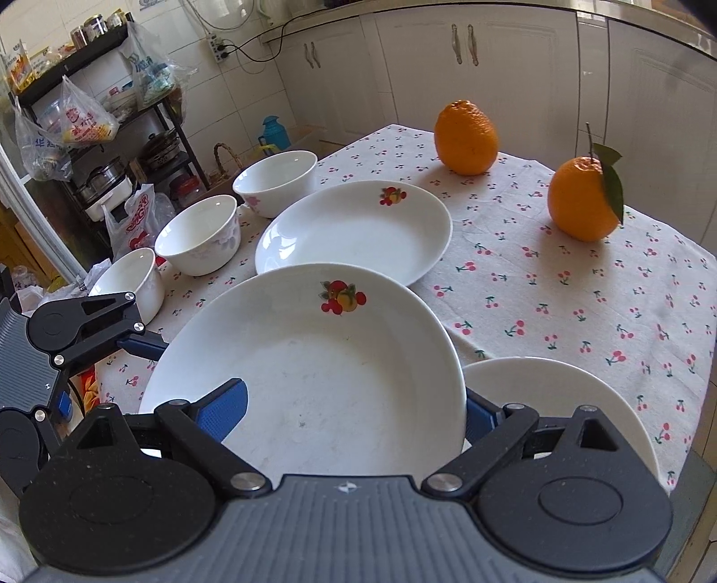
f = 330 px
Input: need distance point (x=176, y=345) to point (x=488, y=306)
Report lengths in inches. Round it. Spell it out.
Output: nine inches
Input: the depth at point (x=542, y=433), in inches? Round it. Spell it out.
Output: three inches
Input: What is the true 3D distance from point (x=405, y=452) to point (x=379, y=102), in inches? Round it. Spell it out.
Output: fifty-seven inches
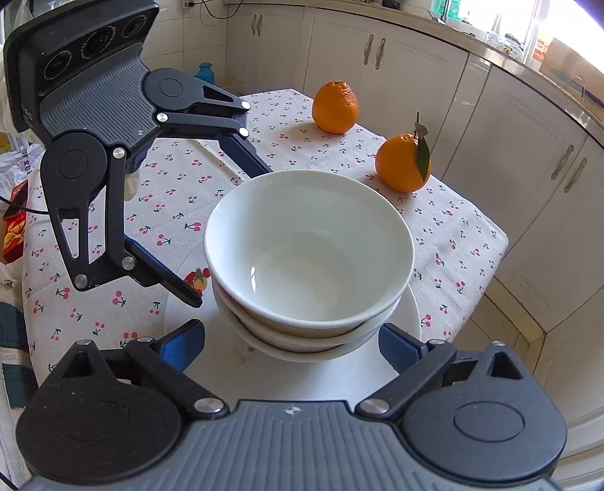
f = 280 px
Input: need distance point (x=244, y=310) to point (x=184, y=238)
Report lengths in inches. Round it. Spell it out.
Output: seven inches
Input: the depth at point (x=156, y=65), in inches? Round it. Spell it out.
Output: fifty-three inches
Input: What is the true 3D distance from point (x=200, y=94) to point (x=460, y=266), in inches? Round it. Spell it out.
Output: thirteen inches
